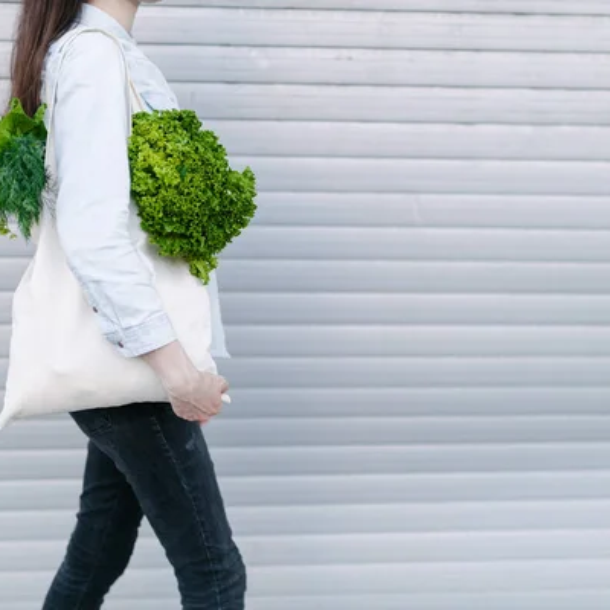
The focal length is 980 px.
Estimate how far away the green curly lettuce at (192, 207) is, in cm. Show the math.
Opposite edges: (192, 110), (192, 275)
Physical size ≈ 30.6 cm
Size in pixels = 275 - 110 = 165 px
Depth = focal length * physical size / size in pixels = 980 * 30.6 / 165 = 181.7 cm
